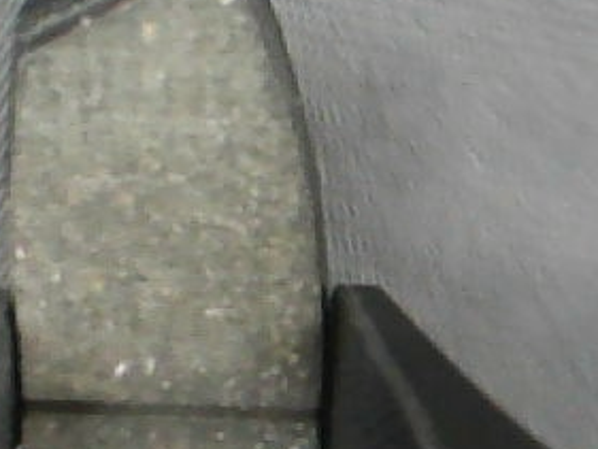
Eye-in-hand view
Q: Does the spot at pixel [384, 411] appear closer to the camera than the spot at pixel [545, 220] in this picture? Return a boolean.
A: True
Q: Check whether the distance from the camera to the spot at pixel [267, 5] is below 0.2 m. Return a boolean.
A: True
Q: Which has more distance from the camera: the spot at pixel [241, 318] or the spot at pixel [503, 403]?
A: spot at pixel [503, 403]
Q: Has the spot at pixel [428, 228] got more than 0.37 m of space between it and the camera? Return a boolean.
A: False
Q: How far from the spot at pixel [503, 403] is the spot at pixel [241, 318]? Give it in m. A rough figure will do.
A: 0.08
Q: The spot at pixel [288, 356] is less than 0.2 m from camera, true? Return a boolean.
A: True
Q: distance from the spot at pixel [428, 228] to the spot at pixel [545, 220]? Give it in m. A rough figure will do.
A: 0.02
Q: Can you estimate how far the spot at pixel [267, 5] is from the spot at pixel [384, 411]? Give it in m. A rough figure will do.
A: 0.04
